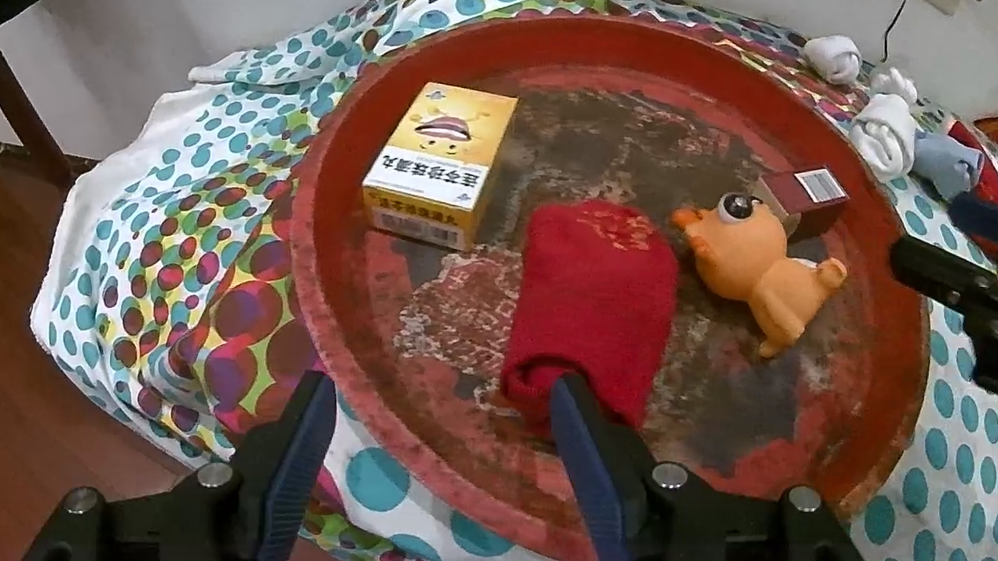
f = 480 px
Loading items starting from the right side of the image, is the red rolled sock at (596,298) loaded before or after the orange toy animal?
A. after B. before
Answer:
A. after
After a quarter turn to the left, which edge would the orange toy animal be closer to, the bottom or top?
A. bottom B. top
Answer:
B. top
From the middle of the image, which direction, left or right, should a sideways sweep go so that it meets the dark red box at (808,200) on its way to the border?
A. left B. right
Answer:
B. right
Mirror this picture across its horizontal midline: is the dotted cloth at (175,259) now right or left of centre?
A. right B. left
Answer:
B. left
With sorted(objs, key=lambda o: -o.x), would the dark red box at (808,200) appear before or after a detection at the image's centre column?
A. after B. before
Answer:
B. before
